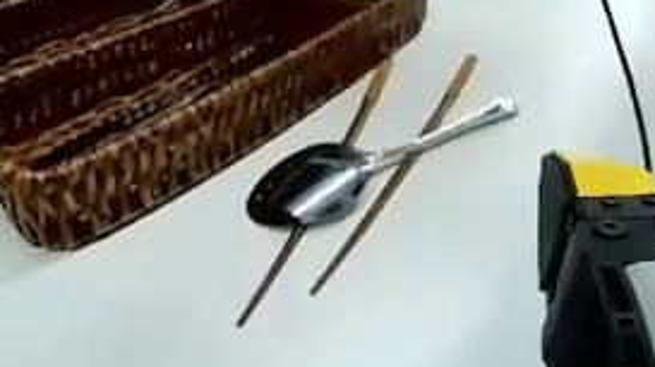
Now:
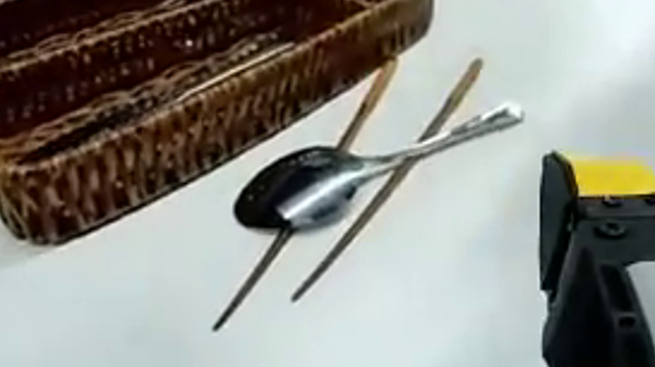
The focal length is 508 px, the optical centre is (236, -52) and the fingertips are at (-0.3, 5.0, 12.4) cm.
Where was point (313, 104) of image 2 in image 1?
[315, 102]
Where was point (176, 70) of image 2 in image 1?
[178, 73]
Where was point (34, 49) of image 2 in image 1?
[35, 54]
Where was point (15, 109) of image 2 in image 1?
[22, 114]
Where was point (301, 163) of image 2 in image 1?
[308, 160]
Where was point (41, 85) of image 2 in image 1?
[47, 90]
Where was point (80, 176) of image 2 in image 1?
[97, 180]
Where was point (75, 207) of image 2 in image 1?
[91, 211]
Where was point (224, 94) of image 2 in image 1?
[233, 94]
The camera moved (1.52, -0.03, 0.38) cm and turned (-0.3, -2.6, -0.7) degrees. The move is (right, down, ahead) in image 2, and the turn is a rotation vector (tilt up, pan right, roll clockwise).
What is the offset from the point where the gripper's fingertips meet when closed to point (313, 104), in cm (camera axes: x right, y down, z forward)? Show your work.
Match in image 1: (315, 102)
Lens distortion: small
With the camera's turn undone = (315, 102) rotated by (0.3, 2.6, 0.7) degrees = (337, 101)
Parallax in x = 337 − 313 = 24 px
Pixels from centre = 337 − 236 = 101 px
Depth = (focal length × move right − pixels from centre × move ahead) / parallax = (508 × 1.52 − 101 × 0.38) / 24 = (772.16 − 38.38) / 24 = 733.78 / 24 = 30.6 cm
Right of the camera ≈ 4.8 cm
Down from the camera ≈ 9.8 cm
From the fingertips = (right, down, depth) − fingertips = (4.8, 9.8, 30.6) − (-0.3, 5.0, 12.4) = (5.1, 4.8, 18.2) cm
If I closed now, would that point be between the fingertips? no
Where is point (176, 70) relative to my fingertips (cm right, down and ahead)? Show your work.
Match in image 1: (178, 73)
Lens distortion: small
With the camera's turn undone = (178, 73) rotated by (0.3, 2.6, 0.7) degrees = (200, 69)
Parallax in x = 200 − 176 = 24 px
Pixels from centre = 200 − 236 = -36 px
Depth = (focal length × move right − pixels from centre × move ahead) / parallax = (508 × 1.52 − (-36) × 0.38) / 24 = (772.16 − (-13.68)) / 24 = 785.84 / 24 = 32.7 cm
Right of the camera ≈ -4.0 cm
Down from the camera ≈ 8.1 cm
From the fingertips = (right, down, depth) − fingertips = (-4.0, 8.1, 32.7) − (-0.3, 5.0, 12.4) = (-3.7, 3.1, 20.3) cm
If I closed now, would that point be between the fingertips? no
